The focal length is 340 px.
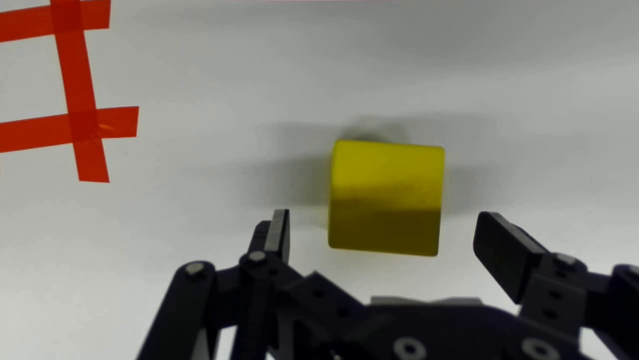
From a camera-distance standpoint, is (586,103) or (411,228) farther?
(586,103)

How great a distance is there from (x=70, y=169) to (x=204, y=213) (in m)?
0.09

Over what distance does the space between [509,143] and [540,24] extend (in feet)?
0.23

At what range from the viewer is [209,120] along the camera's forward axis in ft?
0.67

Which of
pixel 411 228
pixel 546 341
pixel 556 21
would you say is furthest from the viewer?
pixel 556 21

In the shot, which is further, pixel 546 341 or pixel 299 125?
pixel 299 125

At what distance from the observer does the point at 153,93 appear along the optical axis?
20.6 cm

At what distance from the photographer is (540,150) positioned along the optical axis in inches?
7.90

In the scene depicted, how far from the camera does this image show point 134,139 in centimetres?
20.7

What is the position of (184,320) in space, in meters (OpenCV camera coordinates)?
(-0.032, 0.035, 0.085)

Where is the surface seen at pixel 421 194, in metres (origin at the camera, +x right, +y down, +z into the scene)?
(0.048, 0.007, 0.154)

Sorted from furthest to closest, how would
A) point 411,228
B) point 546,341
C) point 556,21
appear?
point 556,21 → point 411,228 → point 546,341

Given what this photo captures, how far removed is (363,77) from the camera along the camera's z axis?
20.2 centimetres

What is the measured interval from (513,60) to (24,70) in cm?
29.3

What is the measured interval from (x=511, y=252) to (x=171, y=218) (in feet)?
0.59

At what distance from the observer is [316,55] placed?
20.3cm

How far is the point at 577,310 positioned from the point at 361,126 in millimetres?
140

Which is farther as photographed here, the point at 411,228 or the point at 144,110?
the point at 144,110

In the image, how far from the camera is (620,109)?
0.20m

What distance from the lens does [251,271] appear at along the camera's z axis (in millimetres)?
107

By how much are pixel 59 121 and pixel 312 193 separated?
0.16m

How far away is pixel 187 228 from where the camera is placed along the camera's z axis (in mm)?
207

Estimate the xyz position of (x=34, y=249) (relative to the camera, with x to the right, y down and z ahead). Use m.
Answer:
(-0.173, 0.043, 0.211)
